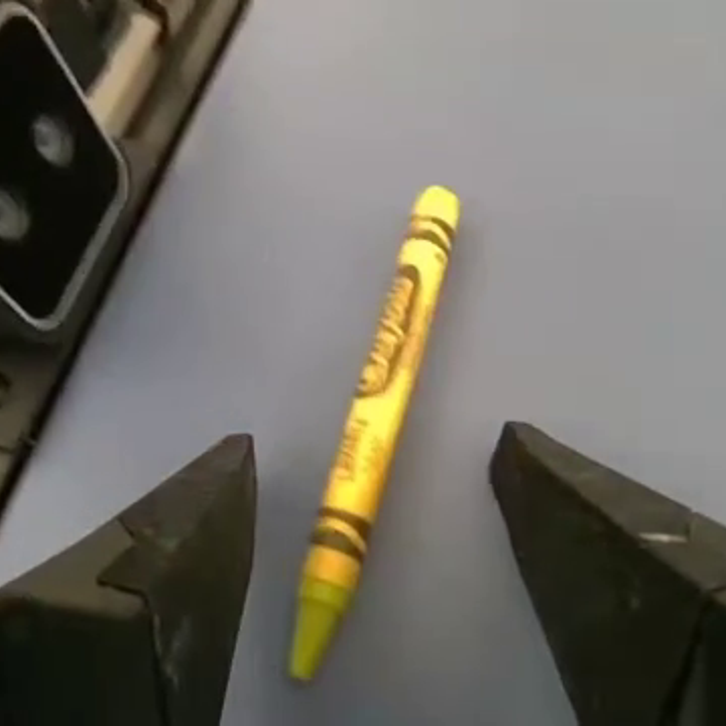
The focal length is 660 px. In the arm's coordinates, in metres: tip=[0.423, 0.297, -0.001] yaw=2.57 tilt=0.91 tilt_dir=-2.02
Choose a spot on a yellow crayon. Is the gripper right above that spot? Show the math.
Yellow crayon: pixel (368, 412)
Spot straight below the gripper: (379, 470)
Offset right in the picture ≈ 0.000 m
Offset up in the picture ≈ 0.006 m
Picture right, in the arm's axes = (cos(yaw), sin(yaw)) = (cos(2.57), sin(2.57)) = (-0.841, 0.541)
Picture up, in the arm's axes = (-sin(yaw), cos(yaw)) = (-0.541, -0.841)
Move = offset right · picture right + offset up · picture up = 0.000 · (-0.841, 0.541) + 0.006 · (-0.541, -0.841) = (-0.003, -0.005) m
New position = tip + move = (0.423, 0.297) + (-0.003, -0.005) = (0.420, 0.292) m
Length of the move = √((-0.003)² + (-0.005)²) = 0.006 m
Lined up (within 0.02 m)? 0.006 < 0.02, so yes
